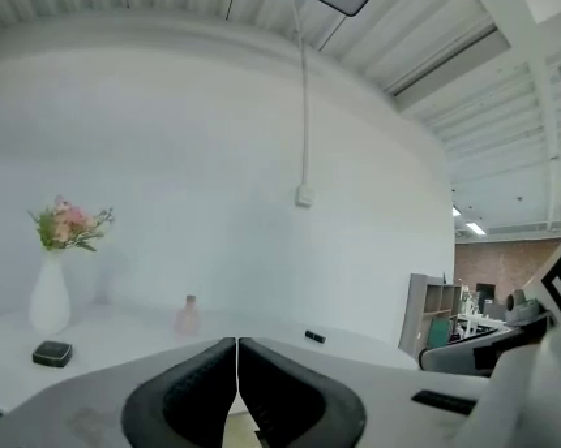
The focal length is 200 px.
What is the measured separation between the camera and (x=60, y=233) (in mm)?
239

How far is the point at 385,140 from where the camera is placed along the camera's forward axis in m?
1.397

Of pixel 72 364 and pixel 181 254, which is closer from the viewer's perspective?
pixel 72 364

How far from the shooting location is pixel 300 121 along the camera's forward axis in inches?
41.60

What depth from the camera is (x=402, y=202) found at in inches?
54.18

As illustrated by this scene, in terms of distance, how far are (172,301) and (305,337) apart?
523mm

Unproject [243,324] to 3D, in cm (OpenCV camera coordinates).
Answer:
(-12.3, 36.6, 64.7)

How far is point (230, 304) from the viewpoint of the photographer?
0.761m

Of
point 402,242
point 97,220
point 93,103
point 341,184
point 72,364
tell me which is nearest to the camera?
point 72,364

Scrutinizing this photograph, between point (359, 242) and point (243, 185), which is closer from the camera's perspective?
point (243, 185)

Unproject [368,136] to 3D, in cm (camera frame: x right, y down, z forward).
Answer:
(61.1, -59.5, 130.6)

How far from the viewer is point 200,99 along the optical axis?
2.703 ft

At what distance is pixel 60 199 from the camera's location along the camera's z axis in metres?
0.492

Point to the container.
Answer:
(50, 354)

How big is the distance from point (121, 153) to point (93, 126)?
21.3cm

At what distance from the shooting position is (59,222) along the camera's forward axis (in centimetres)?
23.8

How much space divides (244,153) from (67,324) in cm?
91.3

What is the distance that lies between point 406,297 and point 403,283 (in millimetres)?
117
